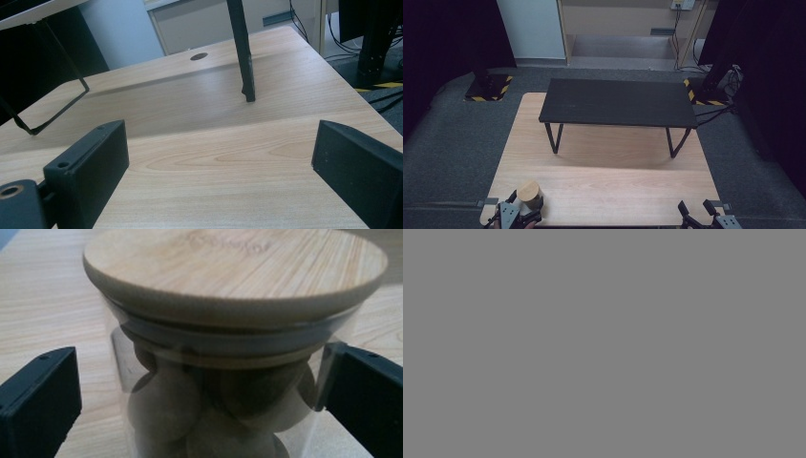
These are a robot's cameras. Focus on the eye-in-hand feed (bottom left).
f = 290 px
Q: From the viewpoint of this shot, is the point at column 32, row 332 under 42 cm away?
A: Yes.
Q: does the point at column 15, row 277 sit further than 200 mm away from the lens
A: Yes.
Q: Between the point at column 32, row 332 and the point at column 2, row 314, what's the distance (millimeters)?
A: Around 48 mm.
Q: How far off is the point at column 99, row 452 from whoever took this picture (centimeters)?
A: Around 12.2 cm.
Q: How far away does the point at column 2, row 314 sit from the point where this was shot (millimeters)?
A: Around 217 mm.
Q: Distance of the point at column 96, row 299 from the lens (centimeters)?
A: Around 24.4 cm.
